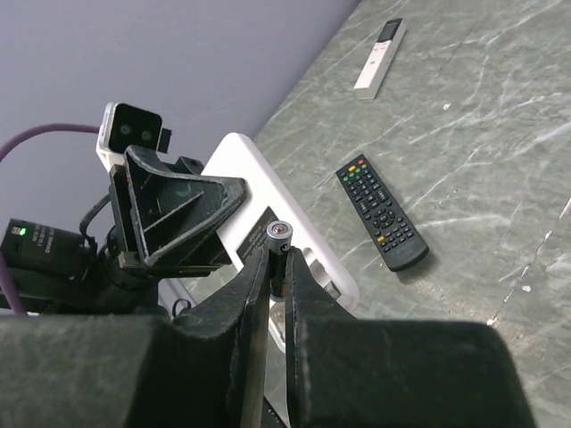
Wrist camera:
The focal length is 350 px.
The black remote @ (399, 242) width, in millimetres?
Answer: 44 millimetres
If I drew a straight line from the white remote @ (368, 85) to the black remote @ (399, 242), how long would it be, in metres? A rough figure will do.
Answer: 0.28 metres
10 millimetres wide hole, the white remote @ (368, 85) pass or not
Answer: no
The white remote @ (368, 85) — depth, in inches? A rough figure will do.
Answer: 21 inches
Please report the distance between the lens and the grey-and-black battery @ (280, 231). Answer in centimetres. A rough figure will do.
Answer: 14 centimetres
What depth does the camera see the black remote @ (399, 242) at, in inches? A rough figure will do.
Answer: 15 inches
